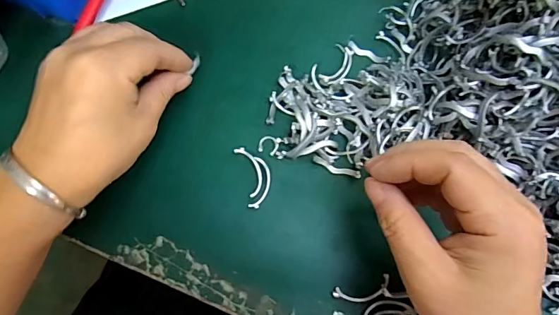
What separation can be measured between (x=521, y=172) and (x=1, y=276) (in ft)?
1.040

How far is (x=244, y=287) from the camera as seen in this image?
0.265 meters

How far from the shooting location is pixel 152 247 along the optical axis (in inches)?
10.61

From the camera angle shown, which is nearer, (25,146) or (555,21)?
(25,146)

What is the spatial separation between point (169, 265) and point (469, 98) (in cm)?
22.5

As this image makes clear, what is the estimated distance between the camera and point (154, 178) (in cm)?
27.5

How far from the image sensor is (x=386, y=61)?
295mm

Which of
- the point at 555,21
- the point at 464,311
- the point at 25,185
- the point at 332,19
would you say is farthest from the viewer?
the point at 332,19

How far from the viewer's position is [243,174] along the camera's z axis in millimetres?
279

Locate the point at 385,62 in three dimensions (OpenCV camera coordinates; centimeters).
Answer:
(7.7, -6.9, 29.6)

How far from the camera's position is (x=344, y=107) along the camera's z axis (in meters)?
0.287

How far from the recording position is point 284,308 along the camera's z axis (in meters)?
0.262

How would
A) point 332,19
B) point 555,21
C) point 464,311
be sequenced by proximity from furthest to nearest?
point 332,19 > point 555,21 > point 464,311

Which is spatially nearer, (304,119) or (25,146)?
(25,146)

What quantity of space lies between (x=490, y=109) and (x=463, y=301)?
0.429ft

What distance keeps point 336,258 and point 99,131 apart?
16.4 cm

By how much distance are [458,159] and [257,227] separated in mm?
136

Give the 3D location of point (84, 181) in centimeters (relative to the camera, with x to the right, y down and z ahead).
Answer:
(-10.6, 1.3, 22.2)

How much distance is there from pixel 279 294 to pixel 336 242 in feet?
0.164

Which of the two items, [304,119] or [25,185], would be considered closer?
[25,185]

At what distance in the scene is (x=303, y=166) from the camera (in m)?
0.281

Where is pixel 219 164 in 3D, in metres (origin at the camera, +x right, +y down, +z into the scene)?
(-0.041, 0.005, 0.280)

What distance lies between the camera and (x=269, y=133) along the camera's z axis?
287mm
